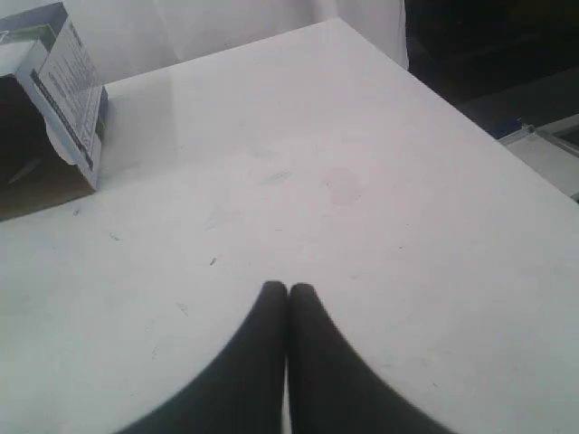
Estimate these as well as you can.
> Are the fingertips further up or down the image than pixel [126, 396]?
In the image, the fingertips appear further up.
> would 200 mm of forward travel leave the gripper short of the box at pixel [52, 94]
yes
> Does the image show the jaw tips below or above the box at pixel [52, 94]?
In the image, the jaw tips are below the box at pixel [52, 94].
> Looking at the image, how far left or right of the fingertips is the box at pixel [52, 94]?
Something like 22.0 cm left.
